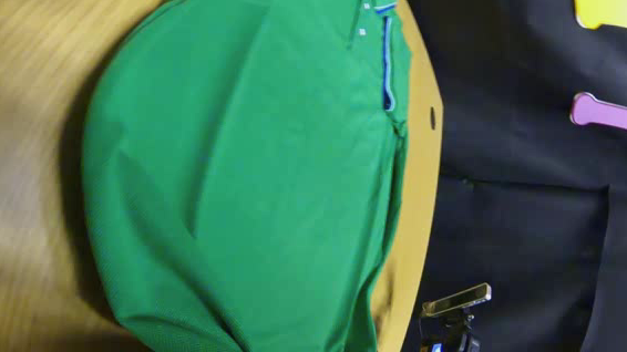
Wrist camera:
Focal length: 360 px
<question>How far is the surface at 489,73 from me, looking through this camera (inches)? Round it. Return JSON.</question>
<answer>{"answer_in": 26}</answer>
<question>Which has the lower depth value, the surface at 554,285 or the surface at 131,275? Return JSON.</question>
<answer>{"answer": "surface at 131,275"}</answer>
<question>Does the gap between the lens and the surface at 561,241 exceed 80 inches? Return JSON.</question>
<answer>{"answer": false}</answer>
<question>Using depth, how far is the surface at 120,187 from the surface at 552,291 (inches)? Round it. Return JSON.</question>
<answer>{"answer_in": 52}</answer>
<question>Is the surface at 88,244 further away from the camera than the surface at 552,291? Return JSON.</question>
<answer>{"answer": false}</answer>
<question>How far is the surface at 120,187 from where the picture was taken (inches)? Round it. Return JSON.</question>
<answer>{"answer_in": 4}</answer>
